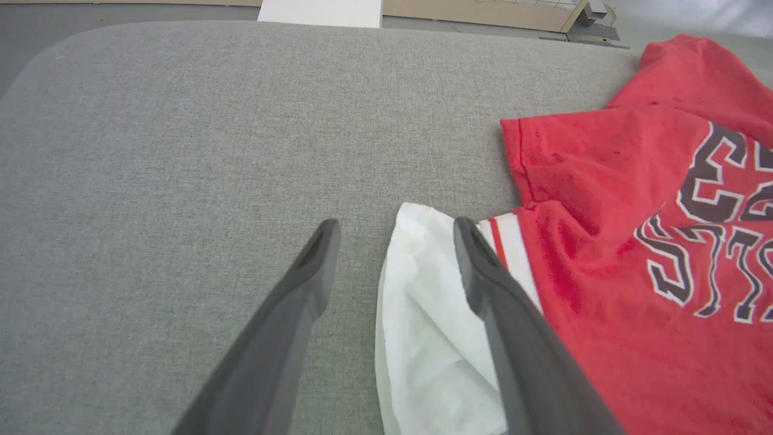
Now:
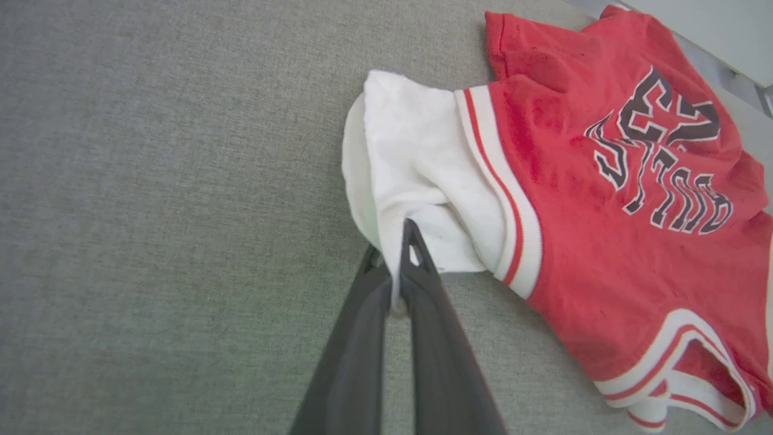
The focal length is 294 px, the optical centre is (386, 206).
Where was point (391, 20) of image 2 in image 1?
[405, 158]
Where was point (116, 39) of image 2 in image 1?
[181, 245]
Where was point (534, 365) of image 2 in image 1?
out of view
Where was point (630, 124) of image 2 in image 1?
[695, 197]
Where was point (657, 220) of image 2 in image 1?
[743, 314]
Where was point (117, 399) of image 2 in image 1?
out of view
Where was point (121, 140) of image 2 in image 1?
[195, 339]
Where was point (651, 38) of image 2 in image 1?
[711, 66]
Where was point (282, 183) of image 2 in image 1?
[323, 358]
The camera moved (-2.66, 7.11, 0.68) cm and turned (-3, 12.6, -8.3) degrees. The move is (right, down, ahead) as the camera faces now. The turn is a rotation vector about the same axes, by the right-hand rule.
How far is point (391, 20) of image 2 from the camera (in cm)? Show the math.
Match in image 1: (405, 158)
Lens distortion: small
Without the rotation = (405, 158) rotated by (3, -12.6, 8.3) degrees = (348, 140)
Disparity in y = 140 - 20 = 120 px
Pixels from centre = 140 - 206 = -66 px
Depth = (focal length · move down - pixels from centre · move ahead) / disparity = (294 · 7.11 - (-66) · 0.68) / 120 = (2090.34 - (-44.88)) / 120 = 2135.22 / 120 = 17.8 cm
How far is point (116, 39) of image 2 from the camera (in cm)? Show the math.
Match in image 1: (181, 245)
Lens distortion: too large to triangulate
Depth ≈ 12.7 cm
